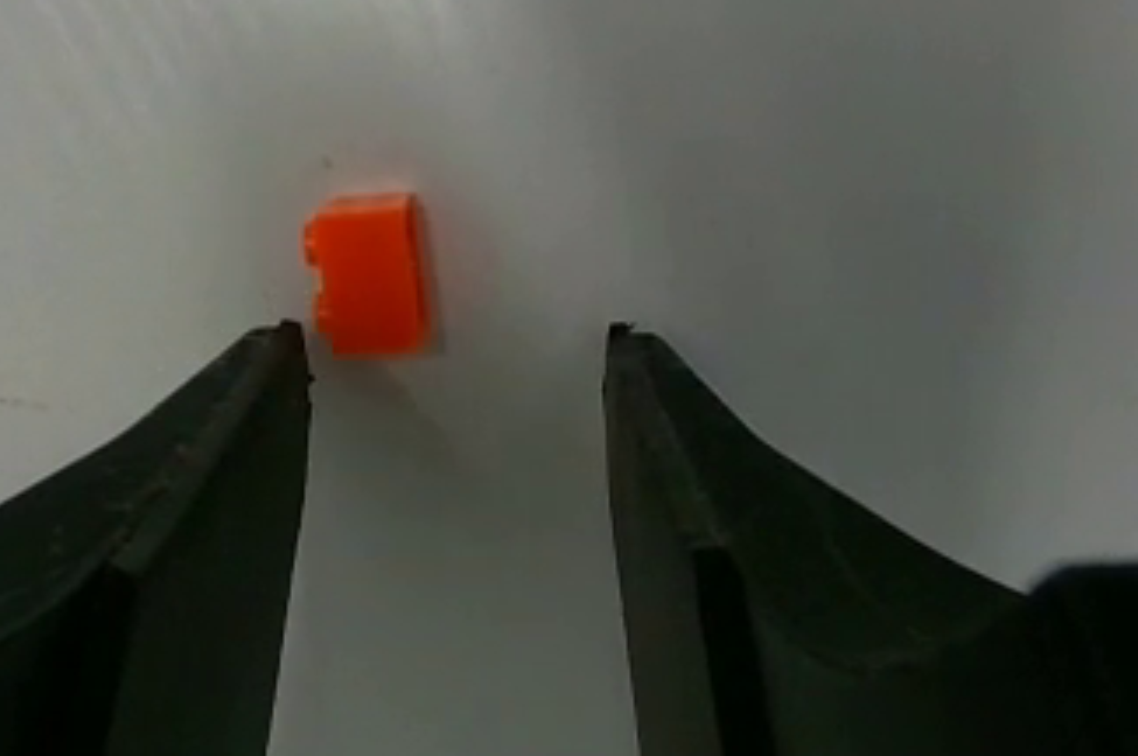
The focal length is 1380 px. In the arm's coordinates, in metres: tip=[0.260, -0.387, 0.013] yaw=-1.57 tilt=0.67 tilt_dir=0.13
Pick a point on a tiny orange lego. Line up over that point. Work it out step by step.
Tiny orange lego: at (369, 271)
Spot straight below the gripper: (457, 352)
Gap right in the image ≈ -0.008 m
Gap up in the image ≈ 0.011 m
Image right, in the arm's axes = (cos(yaw), sin(yaw)) = (cos(-1.57), sin(-1.57)) = (0.001, -1.000)
Image up, in the arm's axes = (-sin(yaw), cos(yaw)) = (1.000, 0.001)
Move = gap right × image right + gap up × image up = -0.008 × (0.001, -1.000) + 0.011 × (1.000, 0.001) = (0.011, 0.008) m
New position = tip + move = (0.260, -0.387) + (0.011, 0.008) = (0.271, -0.379) m
Distance to move = √(0.011² + 0.008²) = 0.014 m
Lined up to begin with (within 0.02 m)? 0.014 < 0.02, so yes
